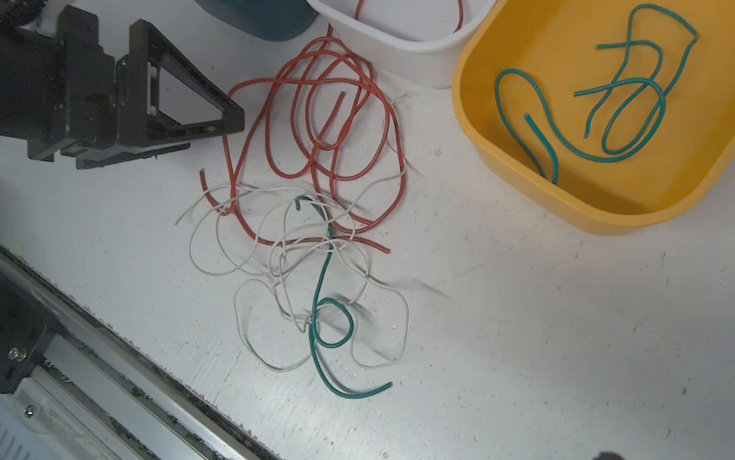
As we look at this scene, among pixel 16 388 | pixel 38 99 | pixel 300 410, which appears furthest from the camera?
pixel 16 388

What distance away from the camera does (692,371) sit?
0.776 ft

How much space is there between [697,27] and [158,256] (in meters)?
0.463

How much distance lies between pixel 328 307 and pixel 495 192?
150 millimetres

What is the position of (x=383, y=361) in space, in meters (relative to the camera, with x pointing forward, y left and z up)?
(0.295, -0.013, -0.087)

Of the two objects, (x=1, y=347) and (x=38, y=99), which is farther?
(x=1, y=347)

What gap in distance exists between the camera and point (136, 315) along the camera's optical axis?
37.6cm

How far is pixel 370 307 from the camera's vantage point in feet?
1.026

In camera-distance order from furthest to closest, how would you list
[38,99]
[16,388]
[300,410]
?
[16,388]
[300,410]
[38,99]

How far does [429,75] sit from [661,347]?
235mm

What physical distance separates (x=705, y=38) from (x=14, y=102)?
440 millimetres

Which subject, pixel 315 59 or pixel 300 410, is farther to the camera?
pixel 315 59

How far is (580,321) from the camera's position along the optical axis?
26.5 centimetres

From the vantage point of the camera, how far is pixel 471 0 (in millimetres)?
357

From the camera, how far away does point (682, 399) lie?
0.233 meters

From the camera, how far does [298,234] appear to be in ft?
1.170

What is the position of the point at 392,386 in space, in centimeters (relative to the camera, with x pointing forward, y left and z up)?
(28.7, -1.8, -10.2)

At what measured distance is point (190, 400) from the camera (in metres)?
0.351

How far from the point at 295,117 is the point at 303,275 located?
0.135 meters

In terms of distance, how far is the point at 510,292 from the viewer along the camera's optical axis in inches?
11.12

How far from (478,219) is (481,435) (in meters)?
0.137

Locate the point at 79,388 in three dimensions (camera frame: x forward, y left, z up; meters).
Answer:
(0.381, 0.249, -0.130)
